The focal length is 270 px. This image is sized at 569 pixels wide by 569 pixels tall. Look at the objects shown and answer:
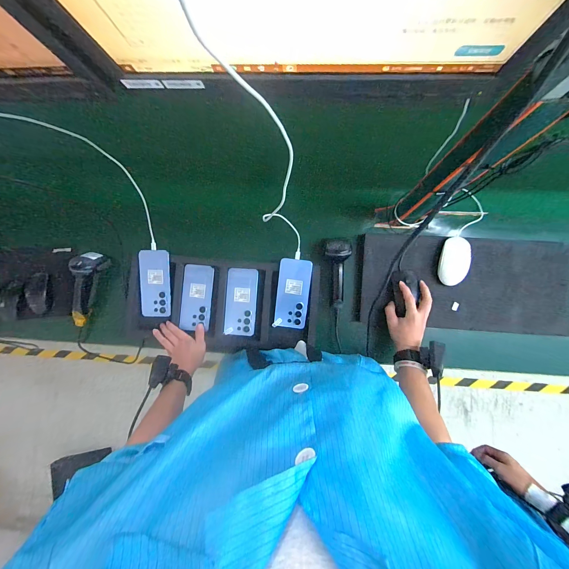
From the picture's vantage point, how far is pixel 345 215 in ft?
2.148

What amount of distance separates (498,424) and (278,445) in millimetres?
1579

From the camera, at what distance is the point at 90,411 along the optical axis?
136.4cm

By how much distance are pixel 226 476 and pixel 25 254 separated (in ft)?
2.715

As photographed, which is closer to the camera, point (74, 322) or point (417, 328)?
point (417, 328)

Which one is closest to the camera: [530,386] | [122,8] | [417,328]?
[122,8]

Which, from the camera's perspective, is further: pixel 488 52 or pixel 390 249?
pixel 390 249

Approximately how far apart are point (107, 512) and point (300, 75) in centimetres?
39.9

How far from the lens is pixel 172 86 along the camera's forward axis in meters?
0.268

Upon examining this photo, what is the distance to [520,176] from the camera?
603 mm

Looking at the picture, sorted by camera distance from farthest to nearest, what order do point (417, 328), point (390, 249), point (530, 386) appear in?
point (530, 386)
point (390, 249)
point (417, 328)

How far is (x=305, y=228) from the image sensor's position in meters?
0.631

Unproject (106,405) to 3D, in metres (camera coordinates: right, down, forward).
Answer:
(-0.930, 0.632, 1.400)

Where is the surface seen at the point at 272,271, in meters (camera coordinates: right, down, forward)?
(-0.029, -0.033, 0.667)

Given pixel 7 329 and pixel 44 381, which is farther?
pixel 44 381

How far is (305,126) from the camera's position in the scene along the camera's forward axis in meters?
0.520

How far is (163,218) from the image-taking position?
63.8 centimetres

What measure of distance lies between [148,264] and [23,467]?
4.830ft

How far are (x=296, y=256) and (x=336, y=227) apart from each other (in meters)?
0.124

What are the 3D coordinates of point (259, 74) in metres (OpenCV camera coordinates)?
(-0.023, -0.196, 0.251)

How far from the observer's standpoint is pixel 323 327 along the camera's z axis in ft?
2.155

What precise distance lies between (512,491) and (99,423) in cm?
169.4

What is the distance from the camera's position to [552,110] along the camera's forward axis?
0.876 ft
